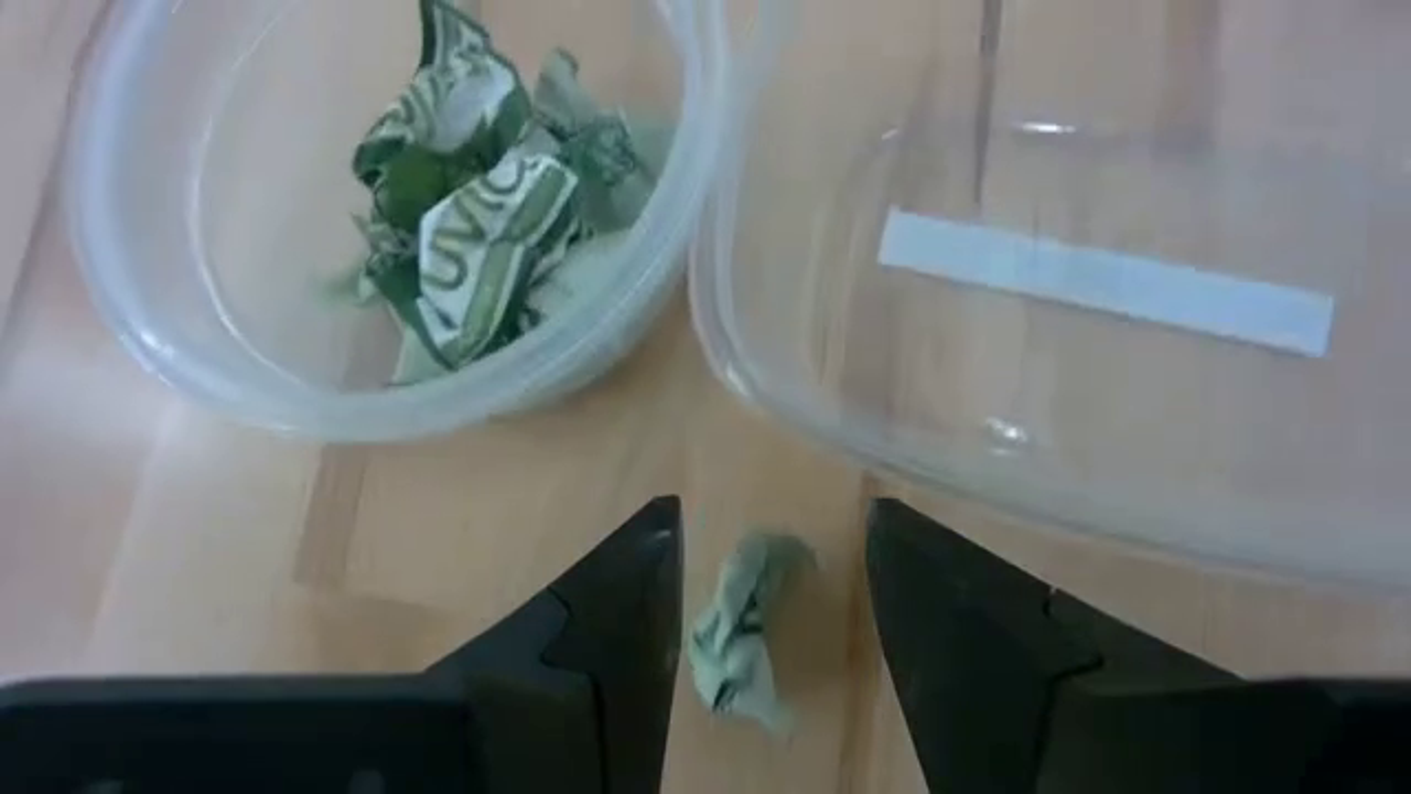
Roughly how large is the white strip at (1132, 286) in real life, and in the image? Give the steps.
Real span ≈ 10.4 cm
Endpoints: (883, 235), (1332, 328)
Span in pixels = √((1332 − 883)² + (328 − 235)²) = 459 px
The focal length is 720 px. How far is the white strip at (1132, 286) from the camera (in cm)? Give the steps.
Depth = focal length × real span ÷ span in pixels = 720 × 10.4 ÷ 459 = 16.3 cm
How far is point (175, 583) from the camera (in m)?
0.19
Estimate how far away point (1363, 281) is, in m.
0.17
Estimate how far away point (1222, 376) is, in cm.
16.6
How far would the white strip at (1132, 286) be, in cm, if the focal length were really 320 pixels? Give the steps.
Depth = focal length × real span ÷ span in pixels = 320 × 10.4 ÷ 459 = 7.3 cm
